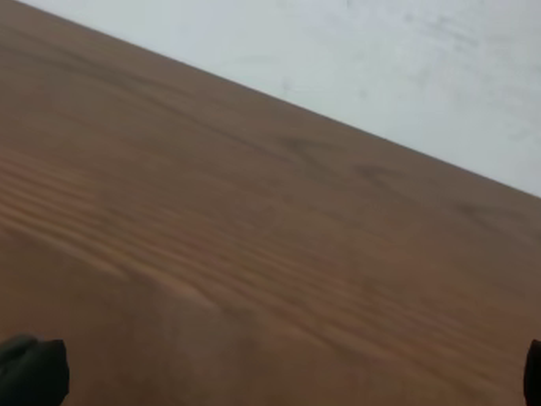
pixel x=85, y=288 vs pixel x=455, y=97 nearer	pixel x=85, y=288
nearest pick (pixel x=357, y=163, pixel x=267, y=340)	pixel x=267, y=340
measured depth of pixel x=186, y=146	46.3 cm
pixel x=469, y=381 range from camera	33.6 cm
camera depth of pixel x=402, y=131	60.2 cm
